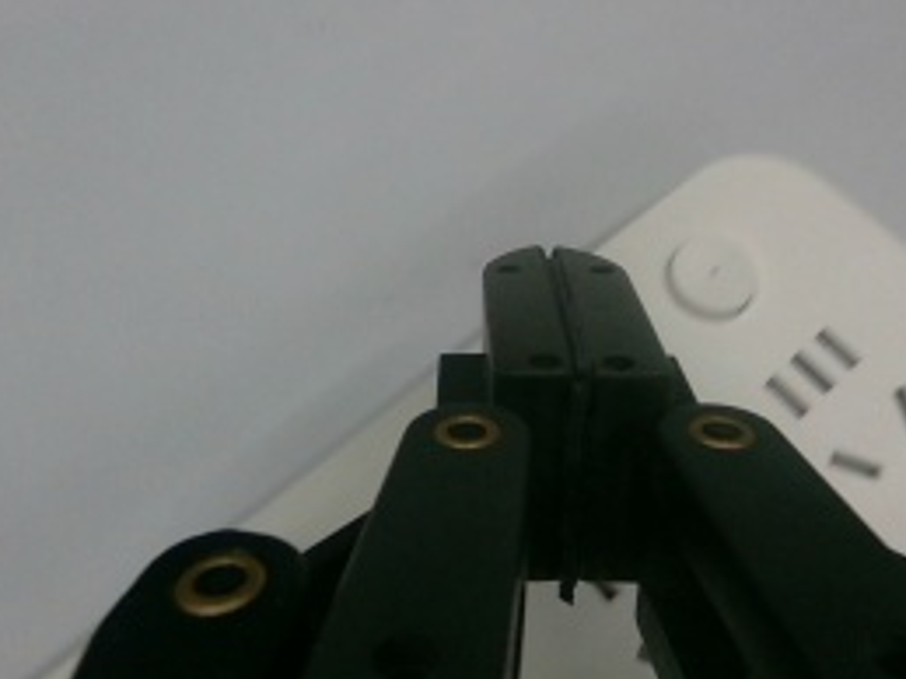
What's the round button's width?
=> Around 0.6 inches.
